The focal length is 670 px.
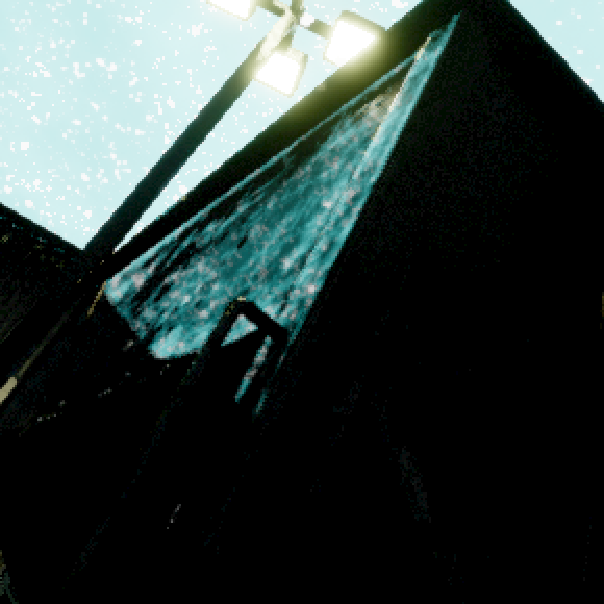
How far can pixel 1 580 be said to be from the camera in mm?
8820

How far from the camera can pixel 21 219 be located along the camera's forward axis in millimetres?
10701

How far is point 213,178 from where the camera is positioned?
270cm

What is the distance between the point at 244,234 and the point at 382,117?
548 mm

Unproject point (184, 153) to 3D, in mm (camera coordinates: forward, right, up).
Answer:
(6512, -1192, 1515)

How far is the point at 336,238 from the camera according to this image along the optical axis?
4.23 ft

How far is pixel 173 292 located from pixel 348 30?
676 centimetres

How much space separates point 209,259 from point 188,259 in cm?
29

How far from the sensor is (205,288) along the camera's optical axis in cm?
189

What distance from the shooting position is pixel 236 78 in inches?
285

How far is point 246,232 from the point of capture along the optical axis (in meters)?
1.96

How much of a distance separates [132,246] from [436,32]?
2.09 m

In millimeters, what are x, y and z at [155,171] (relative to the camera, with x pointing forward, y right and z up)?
(6309, -1439, 1282)

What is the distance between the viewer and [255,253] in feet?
5.69

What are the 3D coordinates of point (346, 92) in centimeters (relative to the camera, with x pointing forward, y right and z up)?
(209, 15, 68)

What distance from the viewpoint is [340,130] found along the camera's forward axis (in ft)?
6.33
